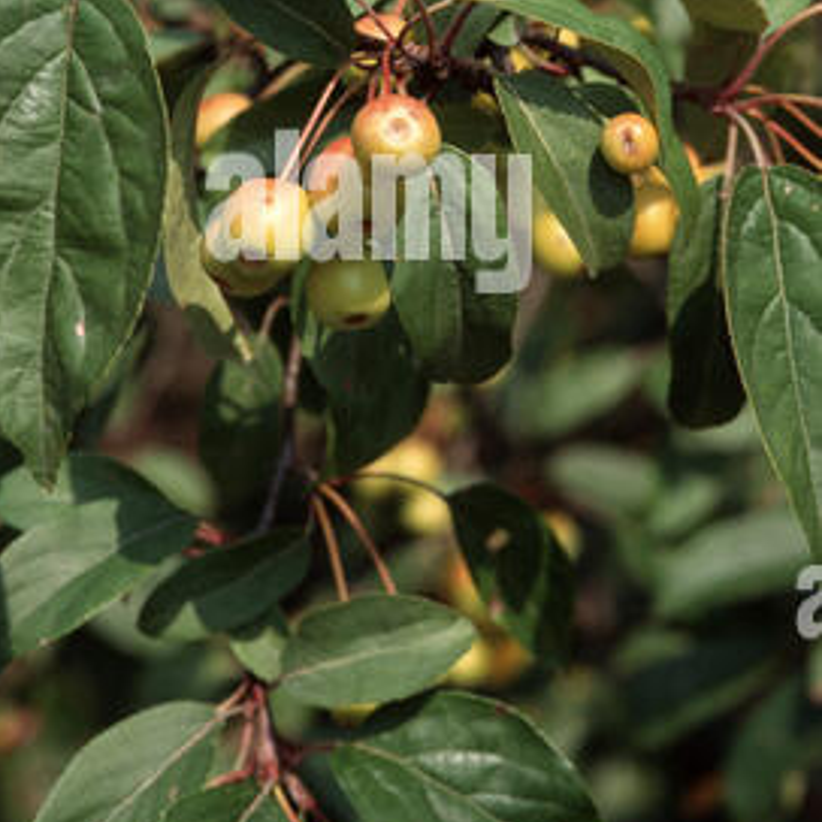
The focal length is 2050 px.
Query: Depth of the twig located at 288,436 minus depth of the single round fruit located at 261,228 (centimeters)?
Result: 9.3 centimeters more distance.
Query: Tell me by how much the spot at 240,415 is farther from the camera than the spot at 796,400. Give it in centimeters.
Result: 7.9 centimeters, approximately.
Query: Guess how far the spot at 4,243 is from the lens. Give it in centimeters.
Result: I'd estimate 31.7 centimeters.
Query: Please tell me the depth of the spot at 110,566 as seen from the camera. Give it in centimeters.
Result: Approximately 37.1 centimeters.
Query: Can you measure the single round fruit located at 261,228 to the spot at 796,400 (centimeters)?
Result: About 9.1 centimeters, straight-line.
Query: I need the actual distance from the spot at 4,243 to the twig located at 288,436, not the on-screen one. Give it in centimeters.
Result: Around 10.5 centimeters.
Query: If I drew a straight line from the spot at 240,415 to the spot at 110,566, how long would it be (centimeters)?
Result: Just about 4.9 centimeters.
